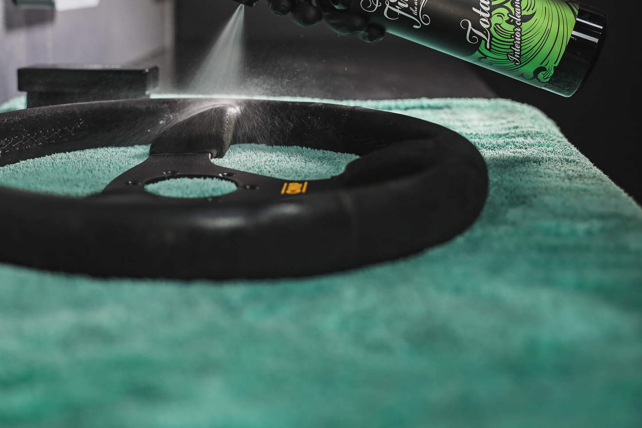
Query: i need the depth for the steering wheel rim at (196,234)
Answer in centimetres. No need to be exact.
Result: approx. 51 centimetres
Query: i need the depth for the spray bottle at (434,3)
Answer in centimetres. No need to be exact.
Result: approx. 70 centimetres
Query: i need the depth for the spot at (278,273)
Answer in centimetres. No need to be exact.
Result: approx. 52 centimetres
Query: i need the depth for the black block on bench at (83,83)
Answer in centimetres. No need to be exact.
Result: approx. 90 centimetres
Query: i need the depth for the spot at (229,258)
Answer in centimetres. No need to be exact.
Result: approx. 52 centimetres
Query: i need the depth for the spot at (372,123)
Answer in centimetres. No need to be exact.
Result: approx. 73 centimetres
